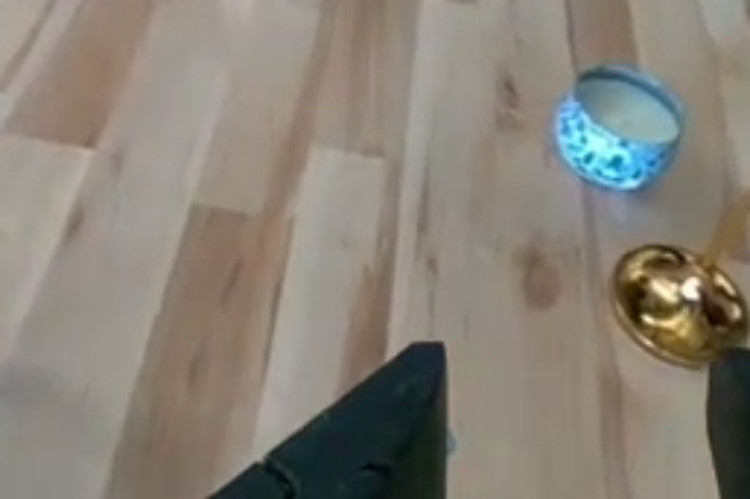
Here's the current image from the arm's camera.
After a left-right mirror of this image, would the blue-patterned cup sit in the right or left half?
=> Left
Does the blue-patterned cup fall inside the right half of the frame?
=> Yes
If the screen darkens row by row starting at the bottom, which of the blue-patterned cup or the shiny gold-brass candlestick goes dark first?
=> The shiny gold-brass candlestick
